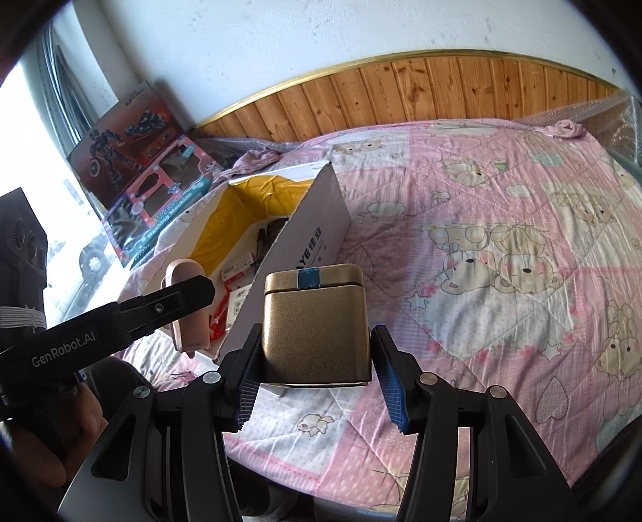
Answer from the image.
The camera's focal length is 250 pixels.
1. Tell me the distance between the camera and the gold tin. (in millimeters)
102
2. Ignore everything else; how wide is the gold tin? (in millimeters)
46
